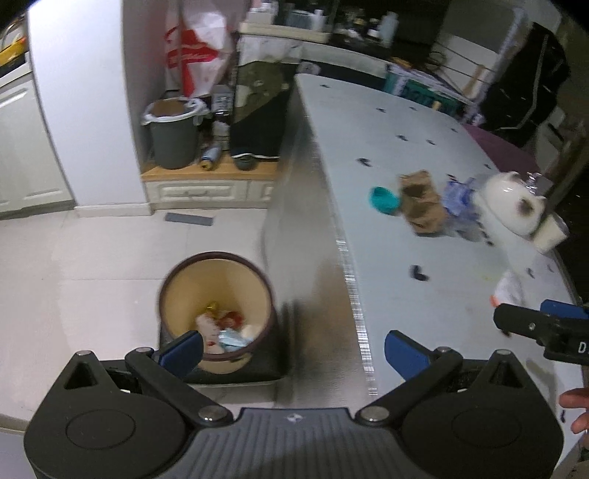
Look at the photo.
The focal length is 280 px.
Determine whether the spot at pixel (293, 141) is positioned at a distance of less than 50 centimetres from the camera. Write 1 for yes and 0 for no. 0
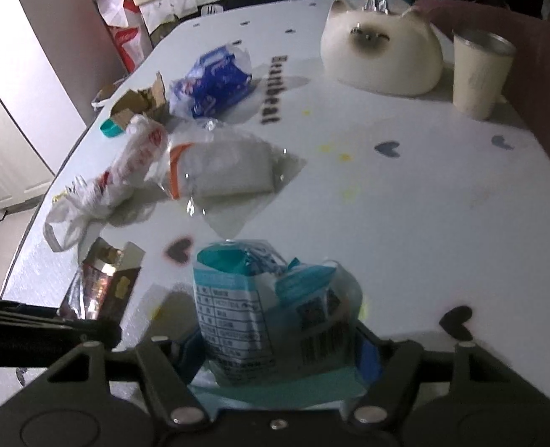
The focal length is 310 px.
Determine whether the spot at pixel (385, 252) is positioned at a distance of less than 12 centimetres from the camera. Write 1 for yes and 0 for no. 0
